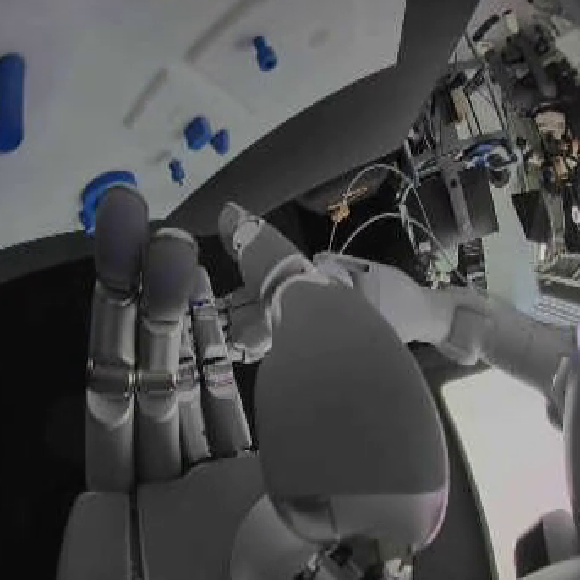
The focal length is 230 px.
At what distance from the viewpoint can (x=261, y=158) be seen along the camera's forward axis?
34.9 centimetres

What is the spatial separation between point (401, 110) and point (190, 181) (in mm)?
372

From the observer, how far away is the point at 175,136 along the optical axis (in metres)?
0.182

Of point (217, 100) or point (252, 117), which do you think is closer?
point (217, 100)

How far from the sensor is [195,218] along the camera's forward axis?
46.6 centimetres

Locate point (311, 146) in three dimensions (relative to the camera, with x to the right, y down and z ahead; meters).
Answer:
(0.045, -0.208, 0.386)

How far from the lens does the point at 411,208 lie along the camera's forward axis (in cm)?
123.0

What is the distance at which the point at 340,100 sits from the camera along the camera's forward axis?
266mm

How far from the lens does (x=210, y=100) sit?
165mm

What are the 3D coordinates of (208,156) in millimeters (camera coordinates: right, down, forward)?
(-98, -139, 259)

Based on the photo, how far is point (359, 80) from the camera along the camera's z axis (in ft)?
0.761

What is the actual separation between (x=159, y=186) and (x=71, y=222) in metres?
0.119

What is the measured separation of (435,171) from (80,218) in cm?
157.8

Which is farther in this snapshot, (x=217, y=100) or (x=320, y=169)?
(x=320, y=169)

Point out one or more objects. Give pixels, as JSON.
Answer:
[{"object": "gear", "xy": [102, 190]}]

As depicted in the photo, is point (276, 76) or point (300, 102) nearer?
point (276, 76)

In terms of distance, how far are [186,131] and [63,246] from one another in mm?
229

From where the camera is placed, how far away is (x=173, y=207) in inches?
13.23
